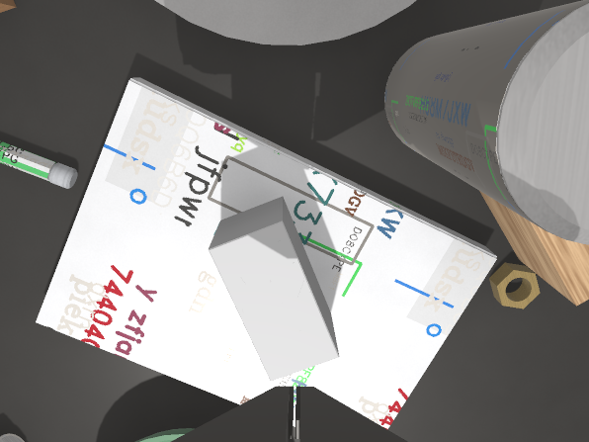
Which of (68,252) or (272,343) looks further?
(68,252)

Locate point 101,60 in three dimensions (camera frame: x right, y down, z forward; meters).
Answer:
(-0.086, -0.071, 0.223)

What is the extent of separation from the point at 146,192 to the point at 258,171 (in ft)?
0.17

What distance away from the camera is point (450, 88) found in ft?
0.46

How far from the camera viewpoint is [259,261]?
0.632 feet

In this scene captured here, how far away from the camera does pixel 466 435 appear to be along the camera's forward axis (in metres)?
0.28

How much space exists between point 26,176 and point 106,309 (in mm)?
73

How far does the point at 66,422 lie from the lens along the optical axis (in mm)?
276

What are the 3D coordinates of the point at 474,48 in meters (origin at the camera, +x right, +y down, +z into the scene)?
(0.048, -0.046, 0.134)

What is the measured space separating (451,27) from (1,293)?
0.25 metres

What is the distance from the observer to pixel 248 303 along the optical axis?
19.7 centimetres

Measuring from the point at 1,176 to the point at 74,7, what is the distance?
0.09 meters

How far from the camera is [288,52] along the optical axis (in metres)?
0.22

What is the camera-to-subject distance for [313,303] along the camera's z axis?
0.20 meters

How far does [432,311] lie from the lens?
24.4 cm

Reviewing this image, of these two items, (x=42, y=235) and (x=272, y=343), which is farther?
(x=42, y=235)
